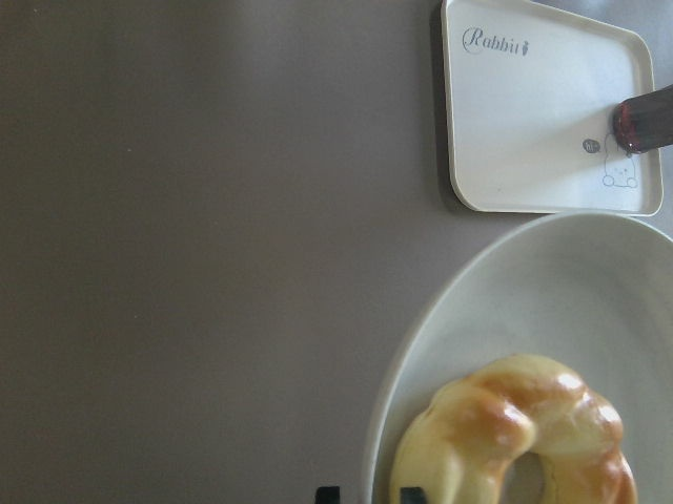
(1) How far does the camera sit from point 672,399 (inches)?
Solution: It's 9.0 in away.
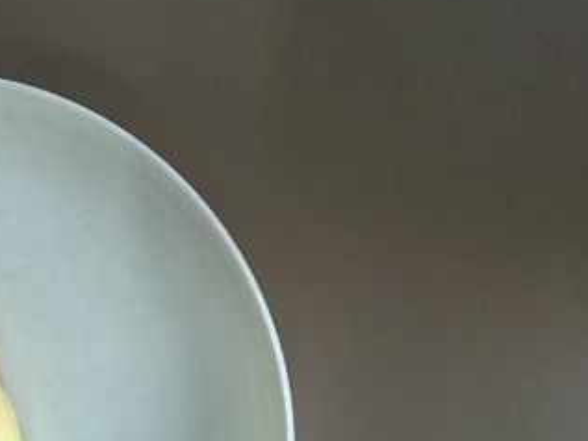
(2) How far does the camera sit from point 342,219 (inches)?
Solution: It's 10.2 in away.
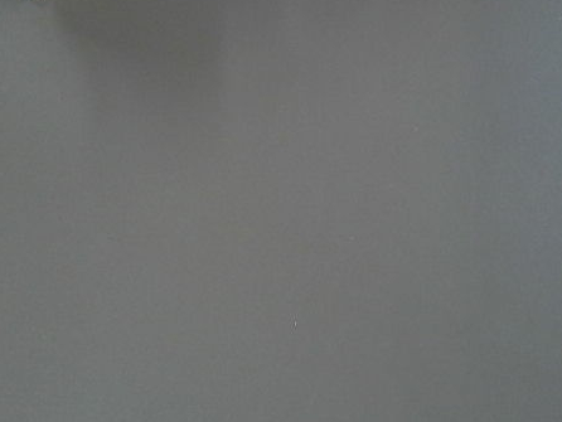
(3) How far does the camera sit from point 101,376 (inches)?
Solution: It's 14.6 in away.
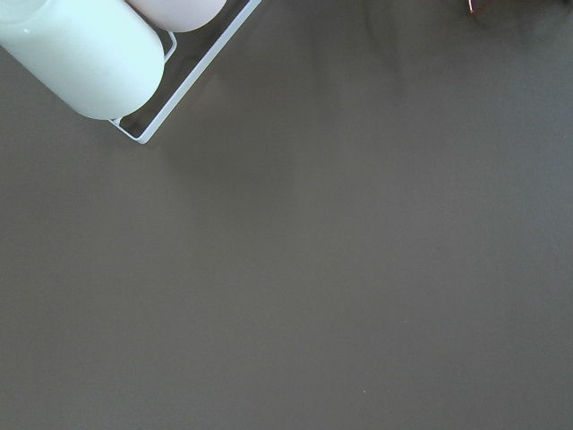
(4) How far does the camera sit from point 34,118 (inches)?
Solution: It's 14.0 in away.
